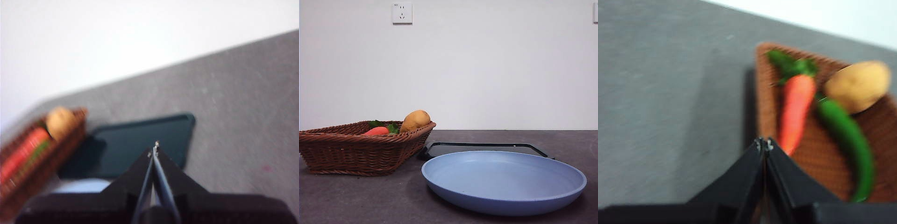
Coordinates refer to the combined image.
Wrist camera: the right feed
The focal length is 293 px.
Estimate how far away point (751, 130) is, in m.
0.354
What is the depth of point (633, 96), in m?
0.340
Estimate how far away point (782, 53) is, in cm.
43.7
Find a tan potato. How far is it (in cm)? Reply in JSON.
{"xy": [858, 85], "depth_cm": 39.4}
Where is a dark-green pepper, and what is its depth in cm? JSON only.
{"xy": [850, 143], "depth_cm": 34.2}
